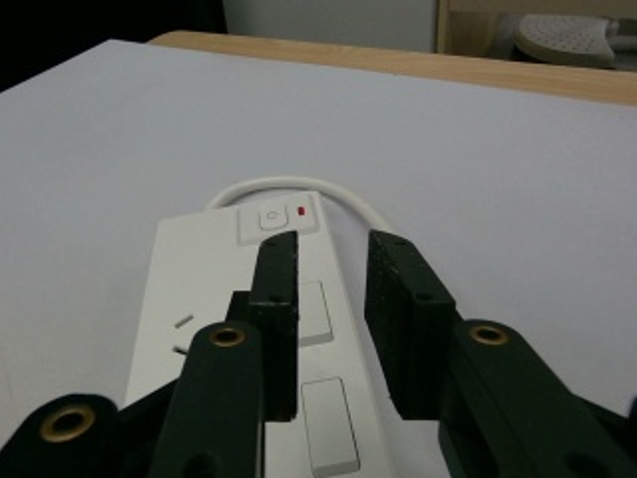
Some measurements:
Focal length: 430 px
1. please estimate depth for the spot at pixel (60, 443)
Answer in a sentence.
The depth is 55 millimetres.
2. please estimate depth for the red light at (301, 212)
Answer in a sentence.
The depth is 205 millimetres.
3. please estimate depth for the spot at pixel (620, 212)
Answer in a sentence.
The depth is 219 millimetres.
